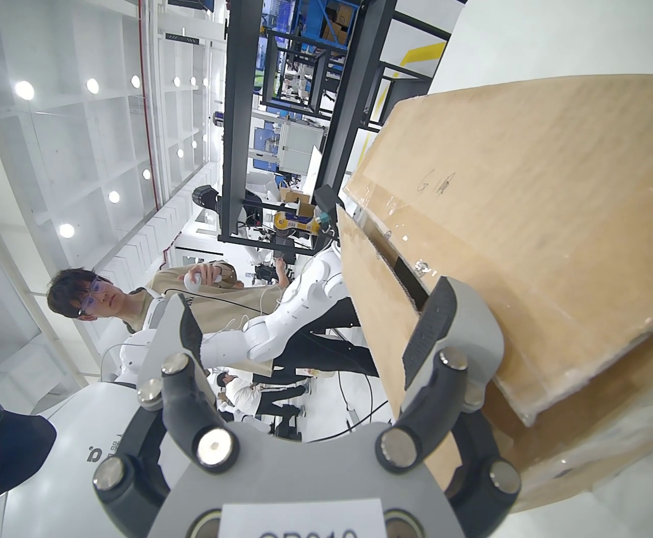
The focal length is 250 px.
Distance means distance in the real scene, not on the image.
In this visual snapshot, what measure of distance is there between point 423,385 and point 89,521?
0.467m

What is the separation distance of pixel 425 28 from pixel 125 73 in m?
5.263

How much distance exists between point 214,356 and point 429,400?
61.2 centimetres

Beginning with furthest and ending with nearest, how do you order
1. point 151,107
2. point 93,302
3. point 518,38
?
1. point 151,107
2. point 93,302
3. point 518,38

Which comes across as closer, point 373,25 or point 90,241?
point 373,25

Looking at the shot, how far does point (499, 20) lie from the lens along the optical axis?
32.8cm

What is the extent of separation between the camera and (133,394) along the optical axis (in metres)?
0.418

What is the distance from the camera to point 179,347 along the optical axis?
85 millimetres

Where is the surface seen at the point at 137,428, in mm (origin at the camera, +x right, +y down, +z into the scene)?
(-52, 46, 69)

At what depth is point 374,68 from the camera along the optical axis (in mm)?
606

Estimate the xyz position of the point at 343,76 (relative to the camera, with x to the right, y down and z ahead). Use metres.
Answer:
(0.086, -0.698, 0.854)

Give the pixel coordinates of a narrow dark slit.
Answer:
[402,275]

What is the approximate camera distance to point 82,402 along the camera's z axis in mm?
385

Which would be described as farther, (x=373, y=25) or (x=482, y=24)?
(x=373, y=25)

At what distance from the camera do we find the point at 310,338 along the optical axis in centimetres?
84.2

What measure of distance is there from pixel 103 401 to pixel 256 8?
40.11 inches

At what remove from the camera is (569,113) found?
0.295 ft

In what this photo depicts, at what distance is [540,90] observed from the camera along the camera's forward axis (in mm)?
105
